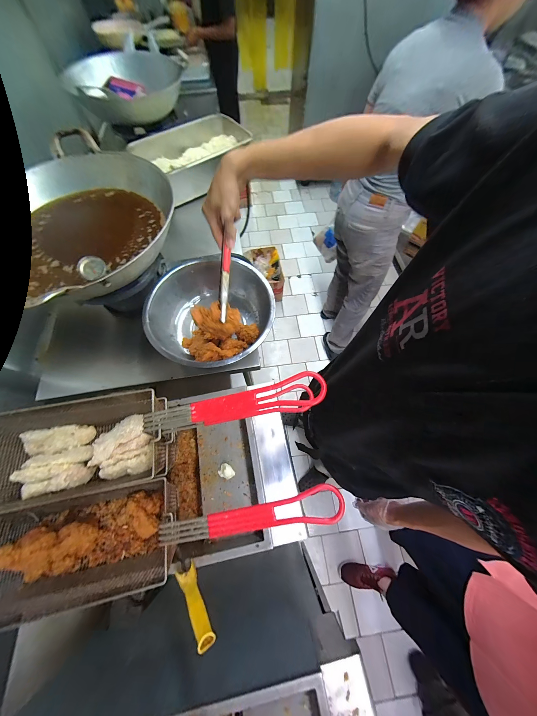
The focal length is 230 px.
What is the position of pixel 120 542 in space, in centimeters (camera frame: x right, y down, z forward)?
(-33.4, 41.5, 50.8)

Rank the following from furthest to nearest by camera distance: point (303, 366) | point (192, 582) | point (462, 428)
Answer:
point (303, 366), point (192, 582), point (462, 428)

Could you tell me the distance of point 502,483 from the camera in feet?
0.566

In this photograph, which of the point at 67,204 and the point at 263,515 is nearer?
the point at 263,515

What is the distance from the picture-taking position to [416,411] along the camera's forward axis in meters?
0.229

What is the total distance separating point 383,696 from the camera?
105.6 centimetres

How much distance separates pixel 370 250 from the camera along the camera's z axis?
1.043 meters

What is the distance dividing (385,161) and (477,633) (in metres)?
1.003

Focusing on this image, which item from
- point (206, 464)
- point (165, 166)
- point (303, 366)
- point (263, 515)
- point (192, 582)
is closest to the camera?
point (263, 515)

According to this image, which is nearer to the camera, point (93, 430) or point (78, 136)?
point (93, 430)

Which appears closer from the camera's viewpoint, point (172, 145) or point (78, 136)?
point (78, 136)

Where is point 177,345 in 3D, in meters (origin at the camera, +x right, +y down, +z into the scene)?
(-0.283, -0.037, 0.701)

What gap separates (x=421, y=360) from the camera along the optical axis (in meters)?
0.221

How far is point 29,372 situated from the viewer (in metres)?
0.754

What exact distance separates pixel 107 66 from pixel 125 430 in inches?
68.55

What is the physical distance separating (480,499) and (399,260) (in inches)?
80.47

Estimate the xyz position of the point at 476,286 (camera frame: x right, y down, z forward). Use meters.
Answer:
(0.166, -0.057, 0.180)

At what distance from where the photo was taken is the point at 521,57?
123.9cm

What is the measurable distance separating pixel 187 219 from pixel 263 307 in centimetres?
62.3

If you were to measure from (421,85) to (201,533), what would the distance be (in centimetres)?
128.3

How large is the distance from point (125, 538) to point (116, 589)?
9.5cm

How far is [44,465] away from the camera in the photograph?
45.3cm

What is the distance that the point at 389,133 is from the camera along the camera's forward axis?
33.7 cm
